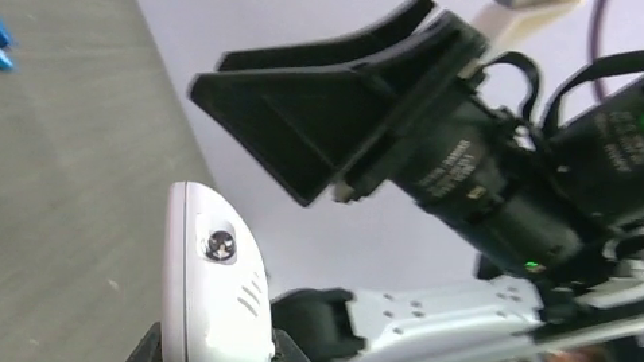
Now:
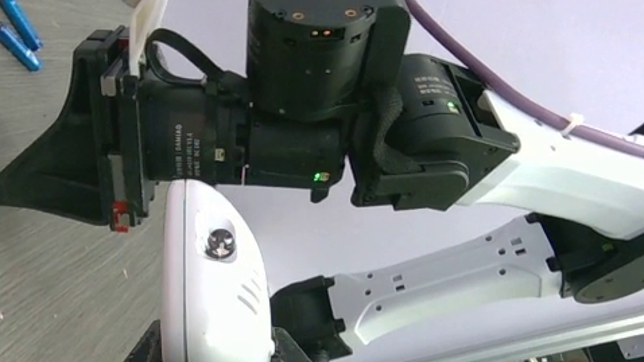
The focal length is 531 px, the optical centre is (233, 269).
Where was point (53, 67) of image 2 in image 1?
[28, 65]
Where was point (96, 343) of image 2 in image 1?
out of view
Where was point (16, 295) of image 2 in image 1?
out of view
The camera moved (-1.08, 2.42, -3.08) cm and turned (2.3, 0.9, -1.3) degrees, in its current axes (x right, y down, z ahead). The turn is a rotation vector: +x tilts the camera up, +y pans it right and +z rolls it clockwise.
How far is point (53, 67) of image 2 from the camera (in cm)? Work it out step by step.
Same point in image 1: (28, 65)
Lens distortion: small
Without the rotation = (28, 65) rotated by (-2.3, -0.9, 1.3) degrees = (26, 83)
Disparity in x = 26 - 53 = -27 px
Pixels from centre = 26 - 233 = -207 px
Depth = (focal length × move right - pixels from centre × move ahead) / disparity = (531 × (-1.08) - (-207) × (-3.08)) / (-27) = (-573.48 - 637.56) / (-27) = -1211.04 / (-27) = 44.9 cm
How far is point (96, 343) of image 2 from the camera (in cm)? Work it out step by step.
Same point in image 1: out of view, so can't triangulate
Estimated depth ≈ 39.0 cm
